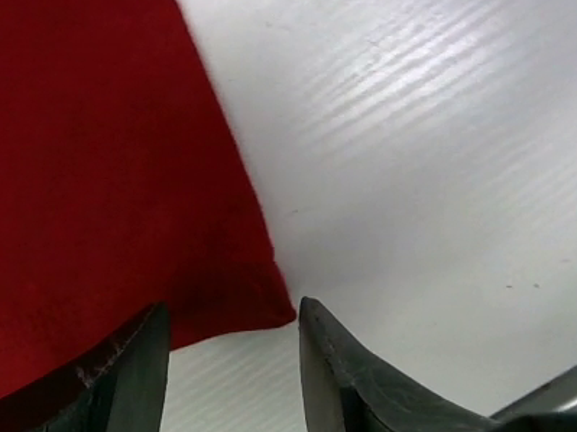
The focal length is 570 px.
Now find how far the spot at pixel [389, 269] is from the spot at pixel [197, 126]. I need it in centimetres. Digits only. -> 6.5
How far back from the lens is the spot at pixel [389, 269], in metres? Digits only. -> 0.160
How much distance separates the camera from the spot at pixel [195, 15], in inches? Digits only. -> 5.2
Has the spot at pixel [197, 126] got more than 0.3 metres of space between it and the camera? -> no
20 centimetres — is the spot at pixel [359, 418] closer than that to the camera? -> yes
